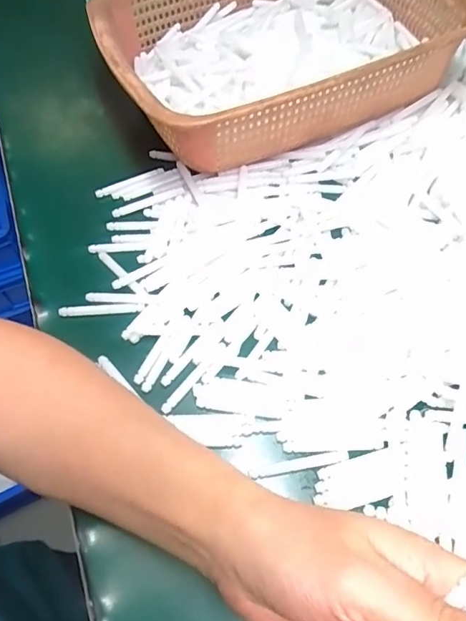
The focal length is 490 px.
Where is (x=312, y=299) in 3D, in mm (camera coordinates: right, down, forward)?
(55, -8, 338)

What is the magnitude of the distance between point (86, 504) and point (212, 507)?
7.8 centimetres

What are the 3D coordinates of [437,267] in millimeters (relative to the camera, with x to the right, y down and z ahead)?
(141, -29, 338)

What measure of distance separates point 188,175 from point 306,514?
0.28 m

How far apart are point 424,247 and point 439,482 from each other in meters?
0.16

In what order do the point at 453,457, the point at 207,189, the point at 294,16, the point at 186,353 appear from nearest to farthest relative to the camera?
1. the point at 453,457
2. the point at 186,353
3. the point at 207,189
4. the point at 294,16

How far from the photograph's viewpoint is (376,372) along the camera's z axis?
30.8cm

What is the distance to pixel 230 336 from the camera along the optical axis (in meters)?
0.33

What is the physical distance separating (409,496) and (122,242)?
258mm

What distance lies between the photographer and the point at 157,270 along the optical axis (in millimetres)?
352

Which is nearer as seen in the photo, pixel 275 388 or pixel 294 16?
pixel 275 388

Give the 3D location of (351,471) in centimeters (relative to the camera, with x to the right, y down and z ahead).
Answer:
(6.9, 9.3, 28.5)

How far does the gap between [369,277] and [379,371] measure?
0.07 meters

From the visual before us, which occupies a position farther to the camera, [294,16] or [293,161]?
[294,16]

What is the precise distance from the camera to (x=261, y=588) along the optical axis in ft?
0.62

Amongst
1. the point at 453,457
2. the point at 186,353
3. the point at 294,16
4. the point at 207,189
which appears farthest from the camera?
the point at 294,16

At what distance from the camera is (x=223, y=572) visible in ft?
0.68

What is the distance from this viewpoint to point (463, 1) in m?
0.38

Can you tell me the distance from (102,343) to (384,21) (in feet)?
1.24

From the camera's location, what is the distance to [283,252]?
14.06 inches

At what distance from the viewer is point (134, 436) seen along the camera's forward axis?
240 millimetres

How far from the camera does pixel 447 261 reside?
0.34 meters

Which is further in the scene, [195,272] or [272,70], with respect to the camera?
[272,70]
